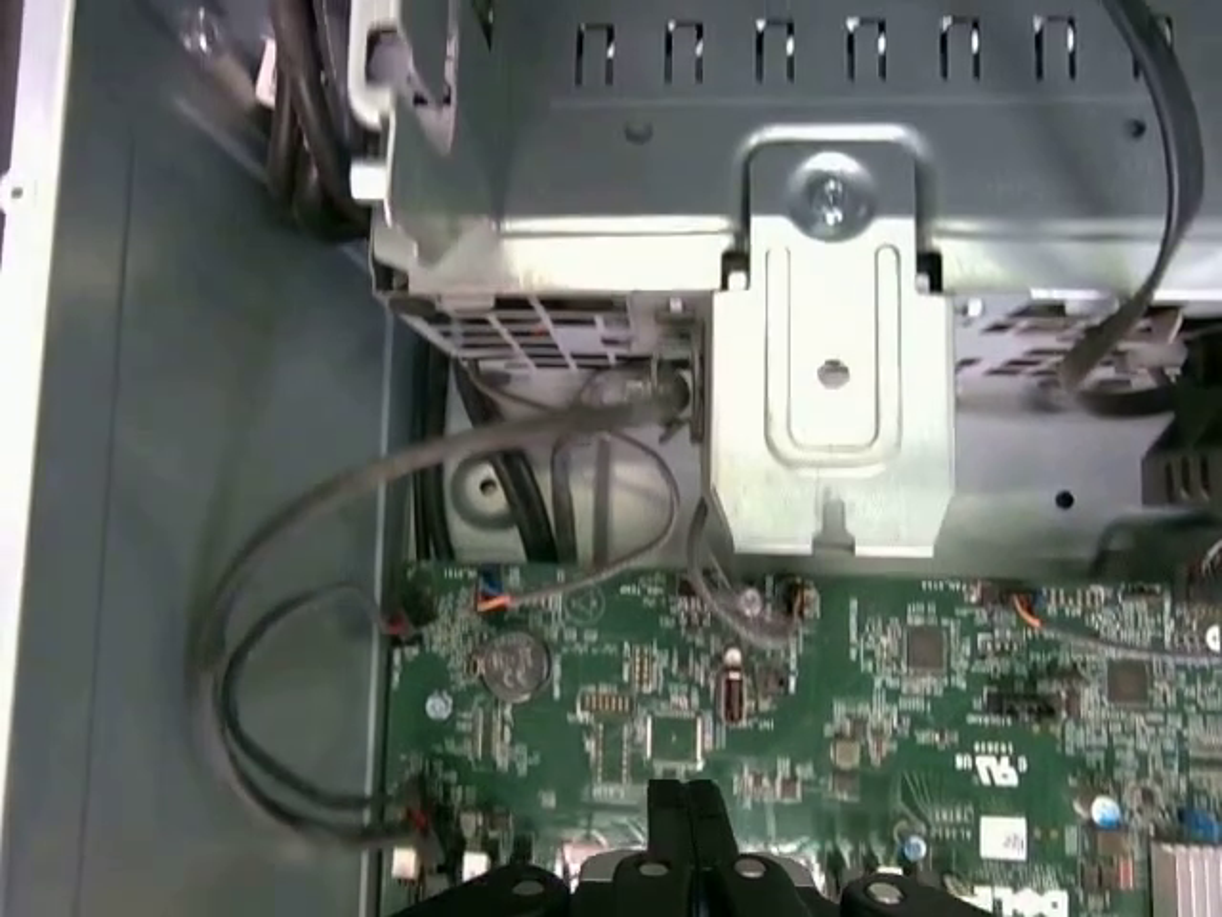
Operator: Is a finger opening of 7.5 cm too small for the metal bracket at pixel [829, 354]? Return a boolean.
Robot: false
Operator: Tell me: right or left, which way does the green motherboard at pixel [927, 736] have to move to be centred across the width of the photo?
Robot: left
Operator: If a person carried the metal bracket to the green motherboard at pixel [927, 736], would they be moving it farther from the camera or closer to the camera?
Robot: farther
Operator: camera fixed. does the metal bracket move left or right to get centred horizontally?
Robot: left
